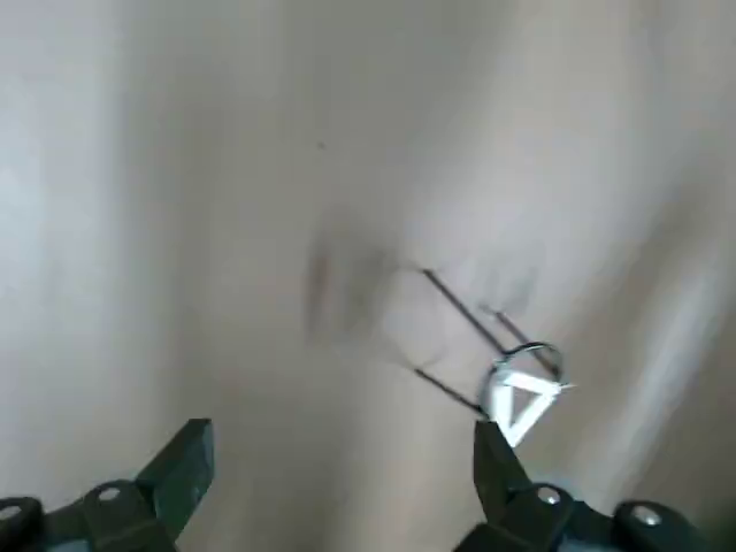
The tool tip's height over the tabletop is 244 mm.
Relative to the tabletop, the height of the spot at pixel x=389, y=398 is 0 mm.
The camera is 360 mm above the tabletop.
